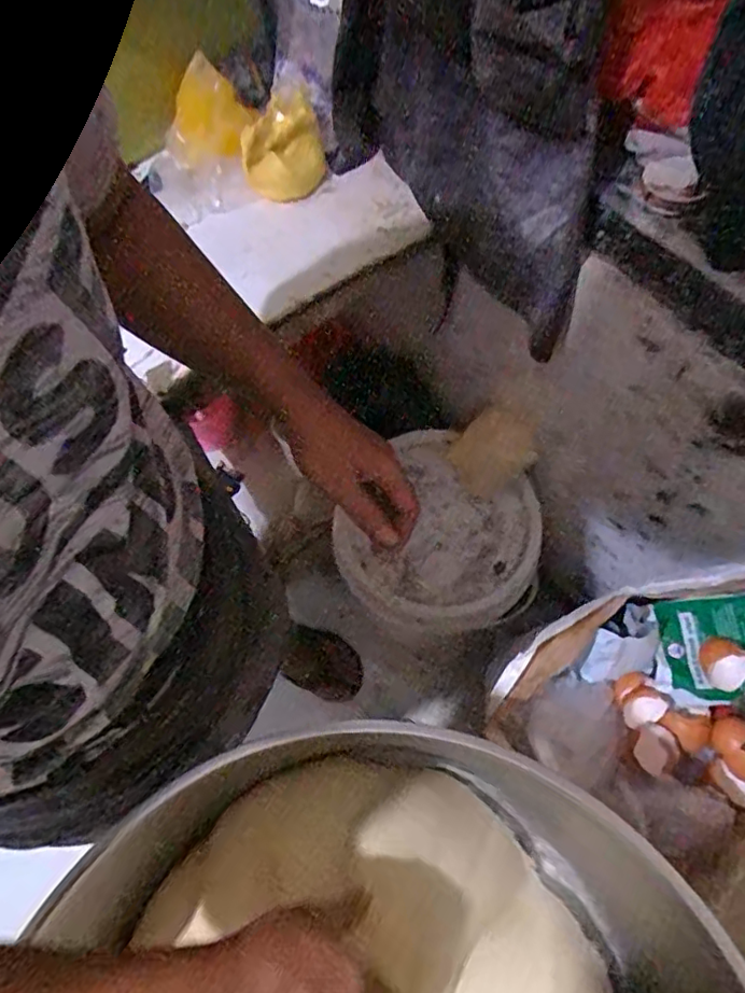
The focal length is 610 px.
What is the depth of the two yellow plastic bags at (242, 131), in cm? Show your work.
Opposite edges: (175, 106), (325, 157)
Physical size ≈ 18.6 cm
Size in pixels = √((325 - 175)² + (157 - 106)²) = 158 px
Distance = focal length · physical size / size in pixels = 610 · 18.6 / 158 = 71.8 cm
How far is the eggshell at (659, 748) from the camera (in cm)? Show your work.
Opposite edges: (656, 725), (656, 778)
Physical size ≈ 4.9 cm
Size in pixels = 778 - 725 = 53 px
Distance = focal length · physical size / size in pixels = 610 · 4.9 / 53 = 56.4 cm
